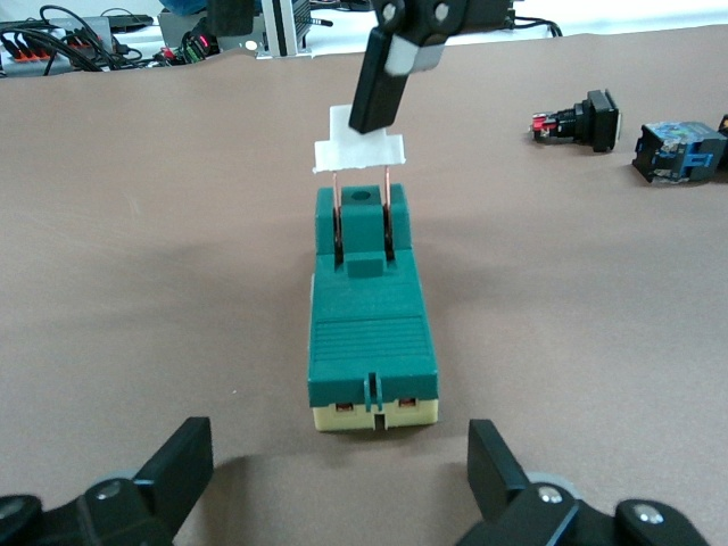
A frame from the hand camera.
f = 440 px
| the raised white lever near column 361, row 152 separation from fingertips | 12.4cm. |
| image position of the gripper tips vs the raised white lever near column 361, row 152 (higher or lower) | Lower. |
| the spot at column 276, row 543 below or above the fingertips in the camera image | Below. |
